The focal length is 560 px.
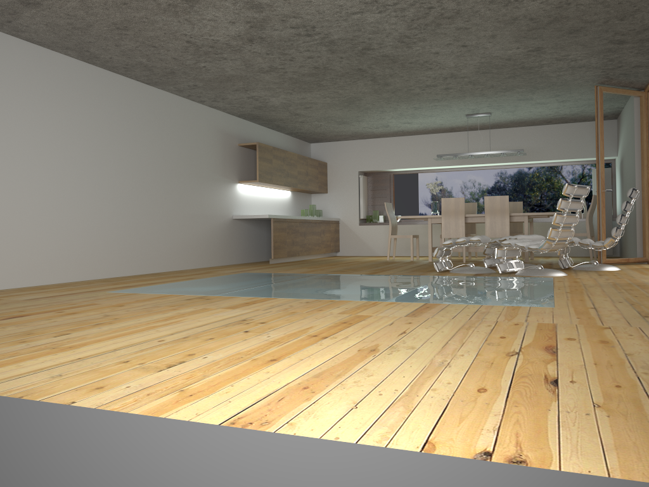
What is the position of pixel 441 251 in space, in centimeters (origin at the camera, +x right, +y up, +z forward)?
(140, -30, 673)

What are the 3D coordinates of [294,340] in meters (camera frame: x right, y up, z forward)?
(-0.14, -0.53, 2.58)

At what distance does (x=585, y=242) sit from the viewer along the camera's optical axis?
22.2 ft

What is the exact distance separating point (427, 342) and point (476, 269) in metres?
4.28

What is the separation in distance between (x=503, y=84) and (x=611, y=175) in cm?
193

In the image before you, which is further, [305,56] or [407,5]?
[305,56]

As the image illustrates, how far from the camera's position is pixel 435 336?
8.68 feet

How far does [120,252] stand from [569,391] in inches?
236

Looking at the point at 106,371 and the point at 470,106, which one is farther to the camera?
the point at 470,106

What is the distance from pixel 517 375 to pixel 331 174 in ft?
33.8

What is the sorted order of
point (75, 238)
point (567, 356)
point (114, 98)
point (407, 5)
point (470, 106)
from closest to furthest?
point (567, 356) < point (407, 5) < point (75, 238) < point (114, 98) < point (470, 106)

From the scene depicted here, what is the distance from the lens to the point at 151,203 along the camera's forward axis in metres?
7.33

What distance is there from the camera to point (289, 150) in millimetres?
11243

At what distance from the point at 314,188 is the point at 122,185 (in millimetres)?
5102

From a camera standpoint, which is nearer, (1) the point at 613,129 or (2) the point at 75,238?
(2) the point at 75,238

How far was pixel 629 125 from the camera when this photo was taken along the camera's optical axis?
7.78 meters

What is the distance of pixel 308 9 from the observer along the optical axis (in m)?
4.92

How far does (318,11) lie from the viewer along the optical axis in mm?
4965

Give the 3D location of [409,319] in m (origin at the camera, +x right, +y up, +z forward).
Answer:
(0.48, -0.52, 3.18)

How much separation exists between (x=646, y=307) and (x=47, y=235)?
5.40 m

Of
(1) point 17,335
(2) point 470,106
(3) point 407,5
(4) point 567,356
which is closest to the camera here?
(4) point 567,356

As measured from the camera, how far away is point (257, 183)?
9.52 m

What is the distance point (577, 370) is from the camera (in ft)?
6.48
